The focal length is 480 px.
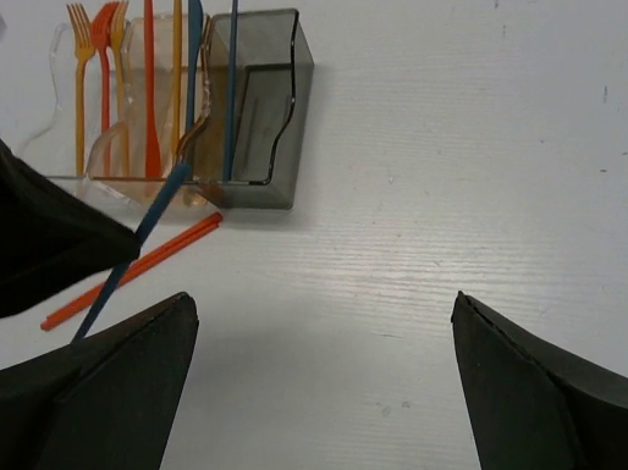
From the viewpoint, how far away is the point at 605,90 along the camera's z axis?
0.367m

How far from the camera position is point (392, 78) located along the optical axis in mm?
426

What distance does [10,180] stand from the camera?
19.8 cm

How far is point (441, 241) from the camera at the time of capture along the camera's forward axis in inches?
14.48

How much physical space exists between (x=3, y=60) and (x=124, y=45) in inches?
9.03

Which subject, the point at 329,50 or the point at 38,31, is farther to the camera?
the point at 38,31

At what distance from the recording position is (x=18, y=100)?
55.1 cm

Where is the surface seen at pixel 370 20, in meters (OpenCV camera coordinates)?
(0.054, -0.201, 0.452)

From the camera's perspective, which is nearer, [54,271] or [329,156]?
[54,271]

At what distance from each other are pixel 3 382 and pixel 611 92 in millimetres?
427

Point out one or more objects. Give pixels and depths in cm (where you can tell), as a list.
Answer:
- clear bin [69,137]
- dark smoky grey bin [264,112]: 44.9 cm
- tan bin [160,125]: 45.3 cm

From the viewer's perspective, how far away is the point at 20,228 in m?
0.216

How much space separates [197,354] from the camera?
15.58 inches

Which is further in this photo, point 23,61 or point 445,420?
point 23,61

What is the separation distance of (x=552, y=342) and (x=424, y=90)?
23.1 centimetres

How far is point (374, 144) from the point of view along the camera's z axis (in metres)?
0.410

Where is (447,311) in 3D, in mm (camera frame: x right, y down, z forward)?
(100, 57, 350)
